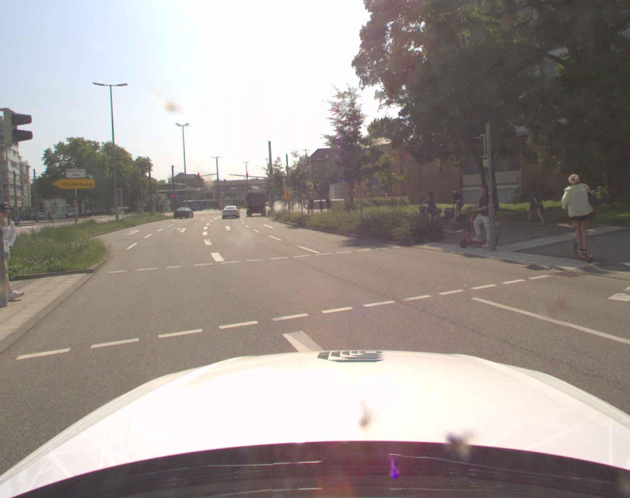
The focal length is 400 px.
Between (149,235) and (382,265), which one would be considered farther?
(149,235)

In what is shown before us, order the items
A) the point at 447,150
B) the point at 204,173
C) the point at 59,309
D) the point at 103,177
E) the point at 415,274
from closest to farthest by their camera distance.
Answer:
the point at 59,309 < the point at 415,274 < the point at 103,177 < the point at 447,150 < the point at 204,173

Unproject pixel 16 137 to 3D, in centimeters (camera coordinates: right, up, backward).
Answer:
(-481, 181, -667)

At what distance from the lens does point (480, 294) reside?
633 cm

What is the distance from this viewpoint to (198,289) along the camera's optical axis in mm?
7865

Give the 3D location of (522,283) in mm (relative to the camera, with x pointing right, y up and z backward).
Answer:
(3710, -596, -6933)

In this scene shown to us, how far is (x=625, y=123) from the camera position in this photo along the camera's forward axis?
13.1 metres

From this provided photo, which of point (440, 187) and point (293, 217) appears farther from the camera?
point (440, 187)

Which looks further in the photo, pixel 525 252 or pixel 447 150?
pixel 447 150

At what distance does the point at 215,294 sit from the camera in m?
7.43

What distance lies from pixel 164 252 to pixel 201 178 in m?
45.4

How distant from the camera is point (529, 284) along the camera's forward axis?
6.81 metres

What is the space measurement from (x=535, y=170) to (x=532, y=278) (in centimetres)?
2701

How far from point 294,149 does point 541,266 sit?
22.9 m

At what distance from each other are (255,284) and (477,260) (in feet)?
17.9

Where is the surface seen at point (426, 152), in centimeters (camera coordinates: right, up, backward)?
(665, 561, -2256)

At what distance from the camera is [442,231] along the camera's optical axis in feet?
47.3

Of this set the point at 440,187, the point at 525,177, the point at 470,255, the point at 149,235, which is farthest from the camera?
the point at 440,187

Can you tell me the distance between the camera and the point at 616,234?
11.3 metres

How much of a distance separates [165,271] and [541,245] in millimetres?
10047

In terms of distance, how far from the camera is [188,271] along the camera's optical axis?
32.1 feet

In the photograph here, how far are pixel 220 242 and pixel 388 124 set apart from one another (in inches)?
486

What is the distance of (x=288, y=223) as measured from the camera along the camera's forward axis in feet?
102
